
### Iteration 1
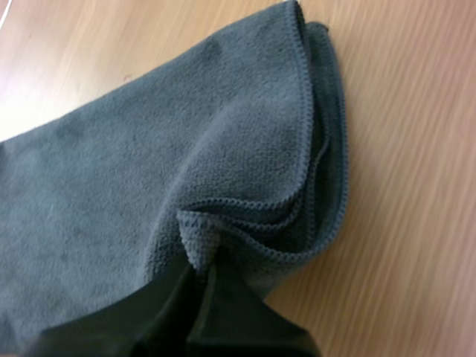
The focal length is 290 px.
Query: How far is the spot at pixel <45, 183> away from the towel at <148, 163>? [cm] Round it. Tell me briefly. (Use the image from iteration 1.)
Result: Looks like 12 centimetres.
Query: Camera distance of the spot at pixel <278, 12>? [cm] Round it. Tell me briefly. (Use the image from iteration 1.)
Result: Around 15 centimetres.

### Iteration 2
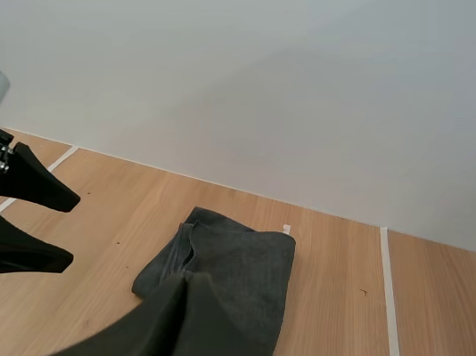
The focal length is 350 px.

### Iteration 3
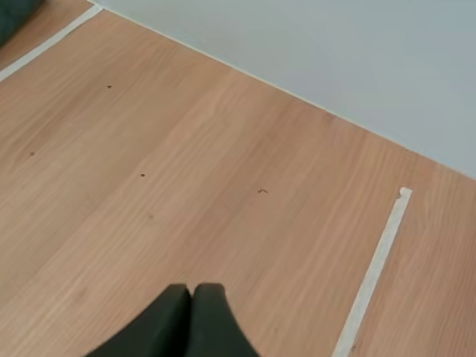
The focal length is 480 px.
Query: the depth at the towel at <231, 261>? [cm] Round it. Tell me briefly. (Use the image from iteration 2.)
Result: The depth is 48 centimetres.

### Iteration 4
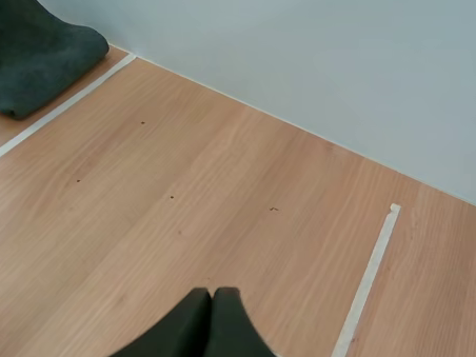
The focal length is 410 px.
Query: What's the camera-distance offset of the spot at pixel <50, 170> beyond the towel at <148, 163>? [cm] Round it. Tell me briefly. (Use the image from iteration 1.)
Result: Looks like 5 centimetres.
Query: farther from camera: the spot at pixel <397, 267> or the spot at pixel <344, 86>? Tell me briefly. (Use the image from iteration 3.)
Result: That's the spot at pixel <344, 86>.
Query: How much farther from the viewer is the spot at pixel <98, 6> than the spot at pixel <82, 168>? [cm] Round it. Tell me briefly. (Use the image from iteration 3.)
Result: By about 16 centimetres.
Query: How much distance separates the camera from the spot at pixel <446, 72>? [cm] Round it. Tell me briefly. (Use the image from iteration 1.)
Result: It's roughly 13 centimetres from the lens.
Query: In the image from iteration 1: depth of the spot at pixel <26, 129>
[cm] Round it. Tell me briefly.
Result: Roughly 31 centimetres.
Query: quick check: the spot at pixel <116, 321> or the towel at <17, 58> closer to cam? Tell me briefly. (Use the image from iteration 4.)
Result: The spot at pixel <116, 321> sits closer.
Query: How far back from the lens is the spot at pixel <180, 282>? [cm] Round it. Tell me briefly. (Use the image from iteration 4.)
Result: Maybe 41 centimetres.
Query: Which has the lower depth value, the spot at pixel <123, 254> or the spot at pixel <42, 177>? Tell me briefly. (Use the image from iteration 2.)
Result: That's the spot at pixel <42, 177>.
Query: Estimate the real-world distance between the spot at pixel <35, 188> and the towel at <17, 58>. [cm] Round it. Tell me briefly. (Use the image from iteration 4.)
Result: Approximately 22 centimetres.
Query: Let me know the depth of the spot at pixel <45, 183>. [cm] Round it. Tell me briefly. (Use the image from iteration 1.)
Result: That's 24 centimetres.
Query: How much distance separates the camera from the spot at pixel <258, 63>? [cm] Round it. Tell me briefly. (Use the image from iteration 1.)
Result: It's roughly 16 centimetres from the lens.
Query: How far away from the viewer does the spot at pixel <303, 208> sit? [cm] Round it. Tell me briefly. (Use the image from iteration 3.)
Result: The depth is 47 centimetres.
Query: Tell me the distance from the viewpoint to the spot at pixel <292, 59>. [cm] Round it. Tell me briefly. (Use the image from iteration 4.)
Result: The spot at pixel <292, 59> sits about 51 centimetres away.
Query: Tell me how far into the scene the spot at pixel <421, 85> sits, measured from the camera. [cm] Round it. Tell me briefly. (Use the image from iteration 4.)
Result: Somewhere near 44 centimetres.
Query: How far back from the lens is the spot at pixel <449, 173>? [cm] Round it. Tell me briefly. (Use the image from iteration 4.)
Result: About 50 centimetres from the camera.
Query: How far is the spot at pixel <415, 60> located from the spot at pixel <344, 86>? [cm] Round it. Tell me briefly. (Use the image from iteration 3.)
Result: Estimated: 9 centimetres.
